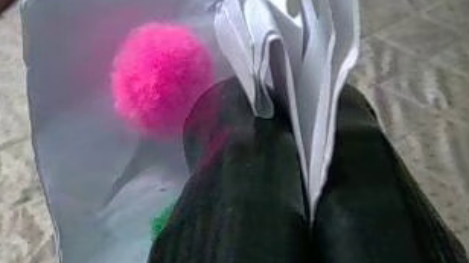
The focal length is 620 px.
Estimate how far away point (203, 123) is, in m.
0.10
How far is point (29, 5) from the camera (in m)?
0.11
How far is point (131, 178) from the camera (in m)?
0.12
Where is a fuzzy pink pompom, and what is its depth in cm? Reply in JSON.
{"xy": [162, 76], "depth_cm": 11.0}
